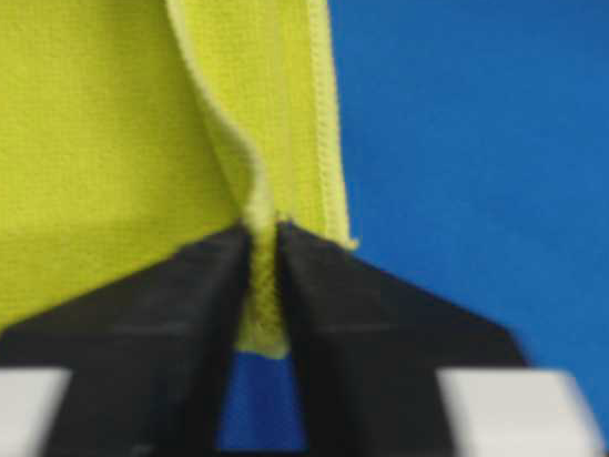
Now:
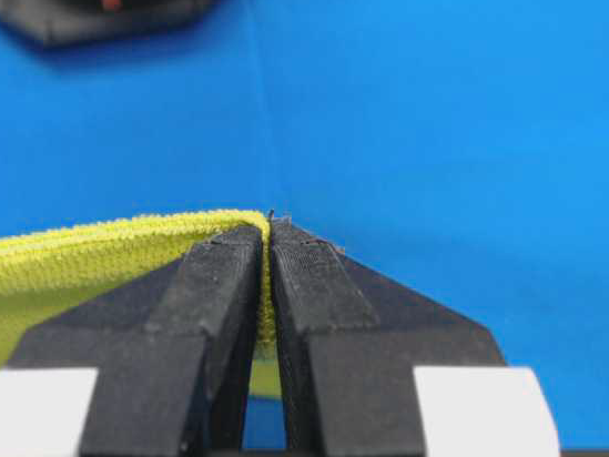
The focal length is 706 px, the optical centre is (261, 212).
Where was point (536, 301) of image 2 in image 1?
out of view
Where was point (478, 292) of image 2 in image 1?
out of view
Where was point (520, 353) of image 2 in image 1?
out of view
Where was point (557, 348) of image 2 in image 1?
out of view
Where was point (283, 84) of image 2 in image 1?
out of view
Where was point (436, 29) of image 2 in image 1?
out of view
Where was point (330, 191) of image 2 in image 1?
out of view
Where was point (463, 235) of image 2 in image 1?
out of view
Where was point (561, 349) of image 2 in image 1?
out of view
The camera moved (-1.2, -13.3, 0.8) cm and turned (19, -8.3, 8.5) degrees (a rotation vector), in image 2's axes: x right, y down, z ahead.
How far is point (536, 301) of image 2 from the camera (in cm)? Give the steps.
In image 1: out of view, so can't triangulate
Estimated depth ~ 23.3 cm
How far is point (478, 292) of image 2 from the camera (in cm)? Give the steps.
In image 1: out of view, so can't triangulate
Estimated depth ~ 23.6 cm
